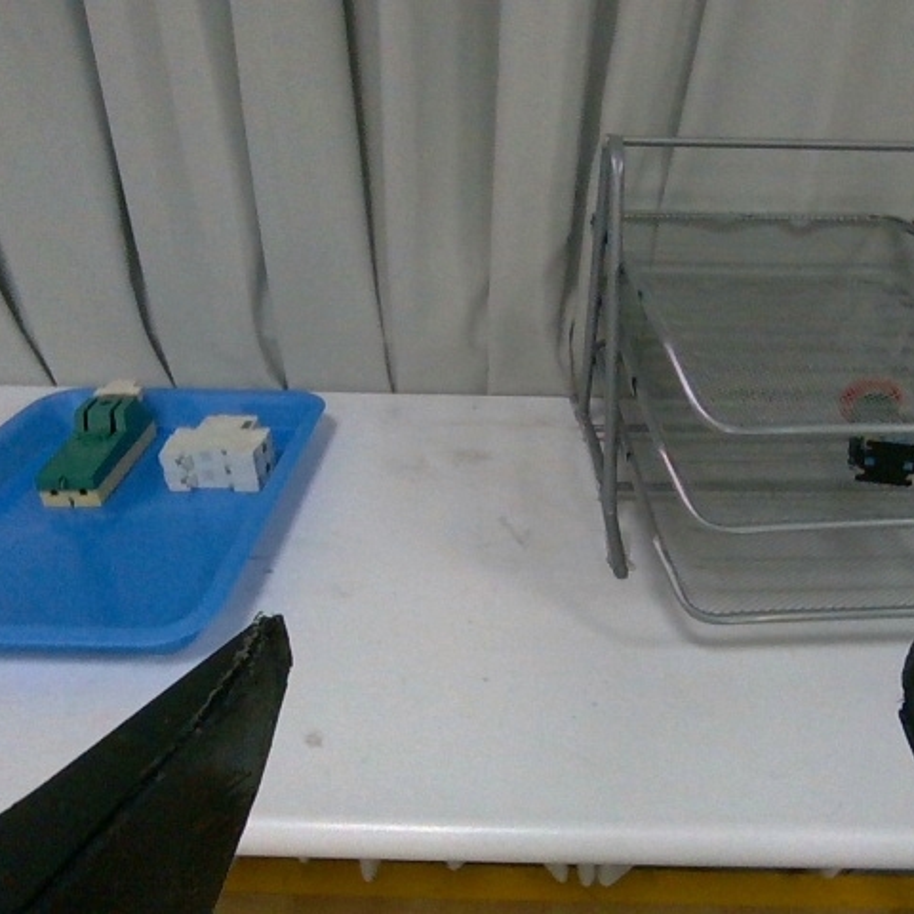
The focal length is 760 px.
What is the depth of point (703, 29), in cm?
55.6
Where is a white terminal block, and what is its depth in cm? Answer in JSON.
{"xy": [223, 452], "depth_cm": 56.7}
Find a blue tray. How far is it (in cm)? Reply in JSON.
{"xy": [33, 562], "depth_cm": 52.0}
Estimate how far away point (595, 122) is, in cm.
60.7
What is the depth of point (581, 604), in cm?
49.4
